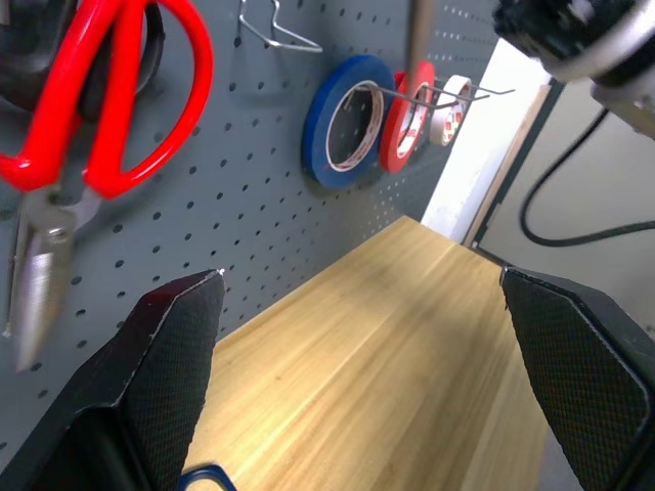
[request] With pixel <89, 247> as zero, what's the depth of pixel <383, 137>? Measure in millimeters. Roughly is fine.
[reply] approximately 181 mm
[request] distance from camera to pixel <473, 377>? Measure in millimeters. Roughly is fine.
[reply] approximately 417 mm
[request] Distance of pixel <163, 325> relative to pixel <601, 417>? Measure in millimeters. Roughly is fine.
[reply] approximately 75 mm
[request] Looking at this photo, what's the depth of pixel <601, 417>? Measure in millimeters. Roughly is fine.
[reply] approximately 66 mm
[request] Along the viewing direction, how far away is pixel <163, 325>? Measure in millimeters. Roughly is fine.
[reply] approximately 69 mm
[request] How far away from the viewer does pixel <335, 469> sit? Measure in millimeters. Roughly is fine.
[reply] approximately 302 mm
